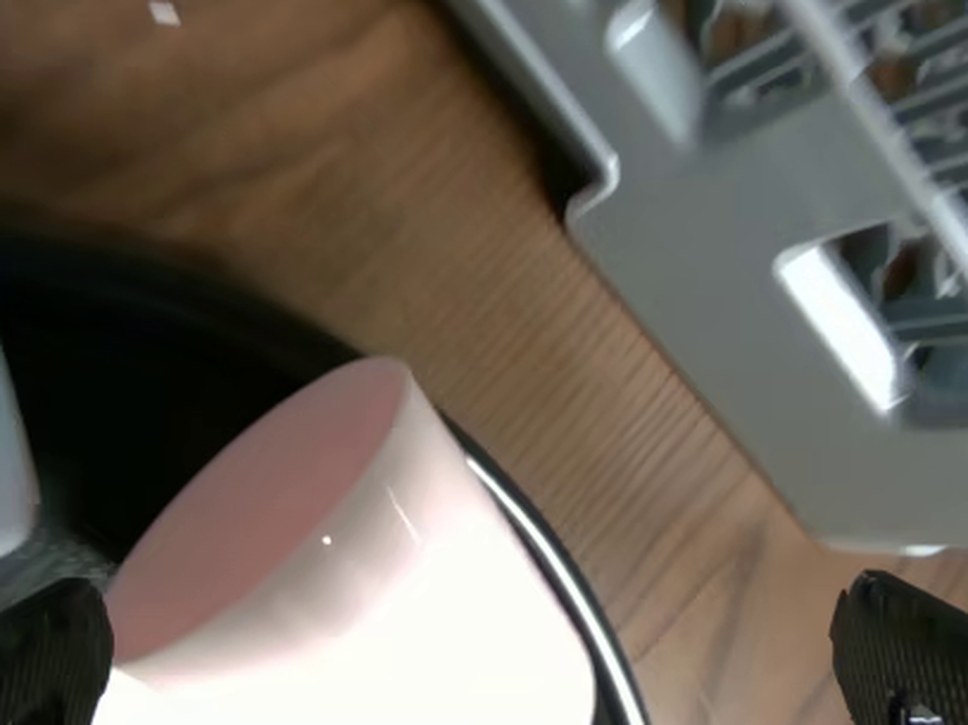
Question: How far is the round black tray at pixel (153, 355) from the end effector fingertips? No need to be exact. Write numbers in words.
Answer: eleven centimetres

